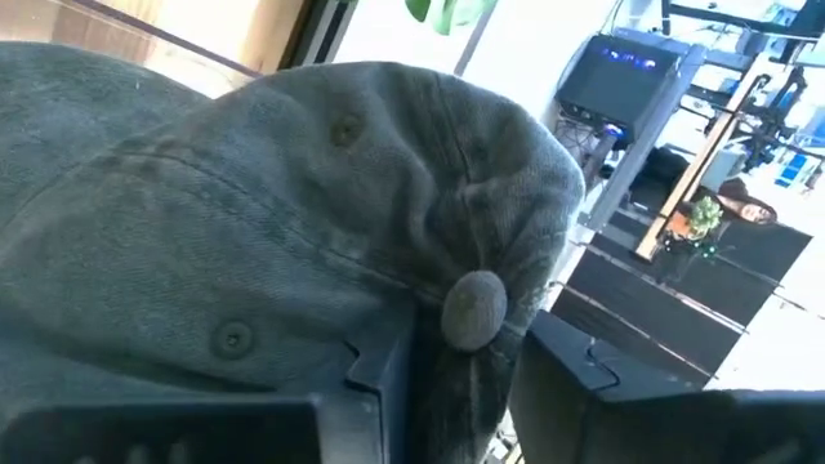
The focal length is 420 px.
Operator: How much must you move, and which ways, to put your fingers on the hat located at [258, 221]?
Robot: Left by 1.9 in / up by 1.0 in / back by 0.1 in.
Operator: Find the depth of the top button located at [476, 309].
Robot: 3.2 in.
